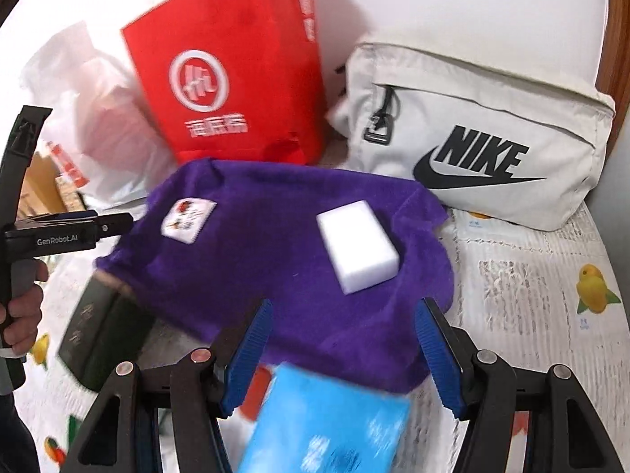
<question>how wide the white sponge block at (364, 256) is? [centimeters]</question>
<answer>Around 5.2 cm.</answer>
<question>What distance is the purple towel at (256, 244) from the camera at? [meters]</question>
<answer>Around 0.290 m.</answer>
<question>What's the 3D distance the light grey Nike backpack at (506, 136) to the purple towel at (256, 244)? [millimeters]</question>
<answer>Around 282 mm.</answer>
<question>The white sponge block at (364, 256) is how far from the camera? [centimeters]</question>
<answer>Around 22.8 cm.</answer>
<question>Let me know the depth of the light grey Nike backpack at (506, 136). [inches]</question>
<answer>Around 8.8 in.</answer>
